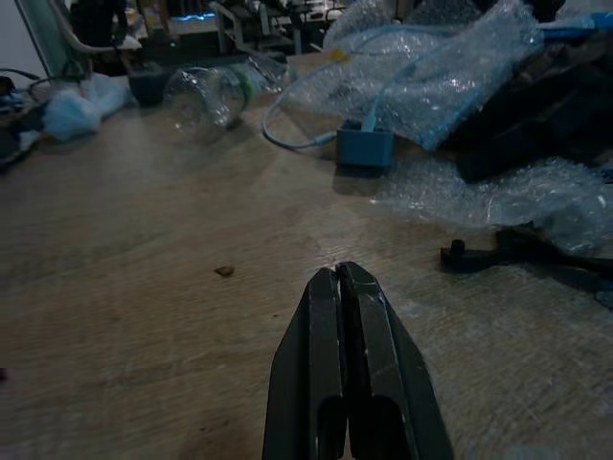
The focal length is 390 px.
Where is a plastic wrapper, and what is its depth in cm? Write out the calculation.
Location: (418, 79)
Edges: (307, 109), (515, 64)
Span in the image = √((515 - 307)² + (109 - 64)²) = 213 px
Actual span ≈ 17.0 cm
Depth = focal length · actual span / span in the image = 390 · 17.0 / 213 = 31.1 cm
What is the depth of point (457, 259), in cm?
21.5
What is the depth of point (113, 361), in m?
0.174
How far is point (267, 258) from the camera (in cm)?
22.8
